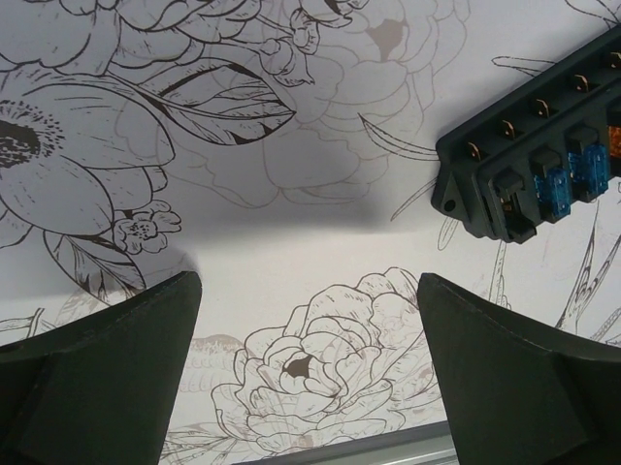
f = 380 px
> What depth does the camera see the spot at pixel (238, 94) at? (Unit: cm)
12.6 centimetres
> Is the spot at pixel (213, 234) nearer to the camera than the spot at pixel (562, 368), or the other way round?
the spot at pixel (562, 368)
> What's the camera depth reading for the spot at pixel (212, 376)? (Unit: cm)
18.3 centimetres
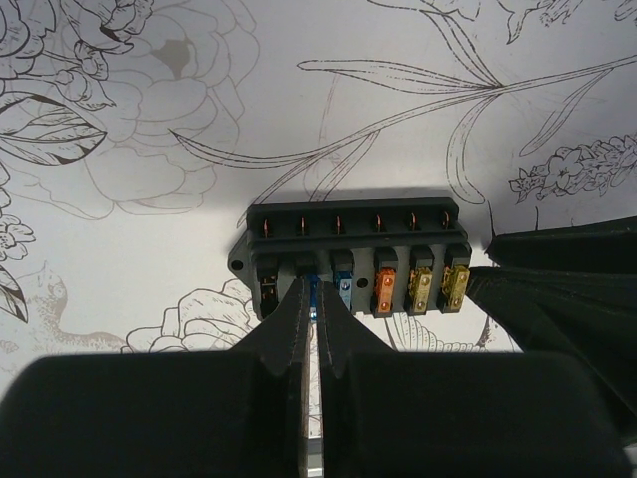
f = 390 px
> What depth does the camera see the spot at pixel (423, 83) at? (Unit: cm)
15.5 centimetres
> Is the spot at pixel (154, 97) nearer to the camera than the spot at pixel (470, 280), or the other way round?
the spot at pixel (154, 97)
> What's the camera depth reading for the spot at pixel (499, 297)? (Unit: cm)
16.2 centimetres
